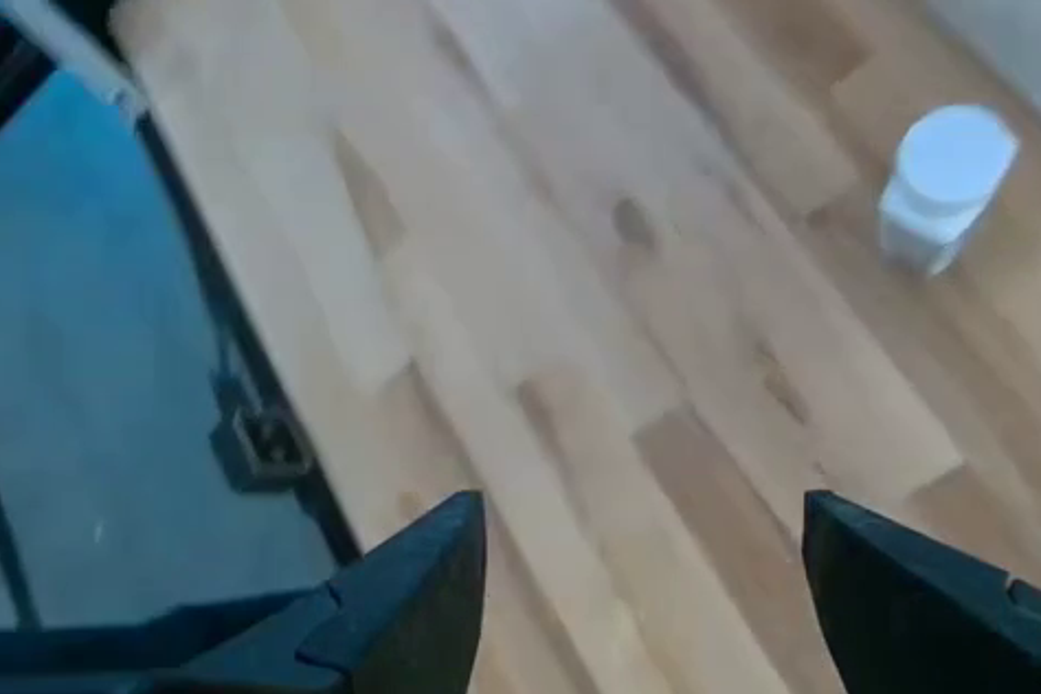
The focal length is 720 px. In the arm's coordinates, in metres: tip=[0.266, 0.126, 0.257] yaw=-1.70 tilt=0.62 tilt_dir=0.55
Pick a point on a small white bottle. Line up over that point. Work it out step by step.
Small white bottle: pixel (958, 146)
Going straight down, the gripper lands at: (827, 496)
Offset right in the picture: about 0.060 m
Offset up in the picture: about 0.137 m
Picture right, in the arm's axes = (cos(yaw), sin(yaw)) = (cos(-1.70), sin(-1.70)) = (-0.129, -0.992)
Picture up, in the arm's axes = (-sin(yaw), cos(yaw)) = (0.992, -0.129)
Move = offset right * picture right + offset up * picture up = 0.060 * (-0.129, -0.992) + 0.137 * (0.992, -0.129) = (0.128, -0.077) m
New position = tip + move = (0.266, 0.126) + (0.128, -0.077) = (0.394, 0.049) m
Length of the move = sqrt(0.128^2 + (-0.077)^2) = 0.149 m
Lined up before the move (within 0.02 m)? 0.149 >= 0.02, so no
